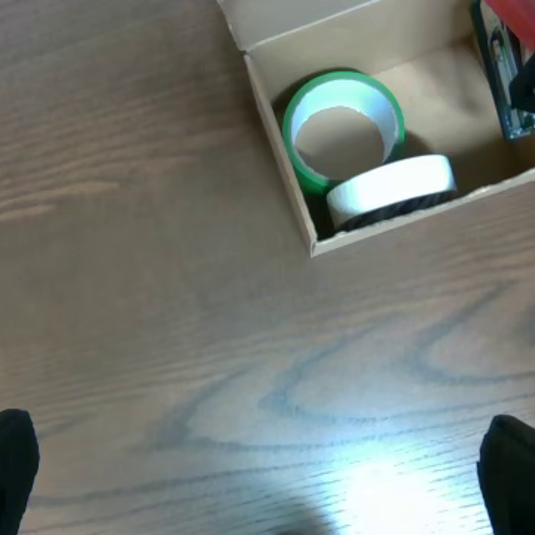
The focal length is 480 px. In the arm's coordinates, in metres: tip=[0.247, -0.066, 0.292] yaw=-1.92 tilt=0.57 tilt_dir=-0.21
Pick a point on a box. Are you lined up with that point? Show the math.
Box: at (401, 39)
Spot straight below the gripper: (285, 349)
Gap right in the image ≈ 0.089 m
Gap up in the image ≈ 0.238 m
Image right, in the arm's axes = (cos(yaw), sin(yaw)) = (cos(-1.92), sin(-1.92)) = (-0.342, -0.940)
Image up, in the arm's axes = (-sin(yaw), cos(yaw)) = (0.940, -0.342)
Move = gap right · image right + gap up · image up = 0.089 · (-0.342, -0.940) + 0.238 · (0.940, -0.342) = (0.193, -0.165) m
New position = tip + move = (0.247, -0.066) + (0.193, -0.165) = (0.440, -0.231) m
Length of the move = √(0.193² + (-0.165)²) = 0.254 m
Lined up (within 0.02 m)? 0.254 ≥ 0.02, so no
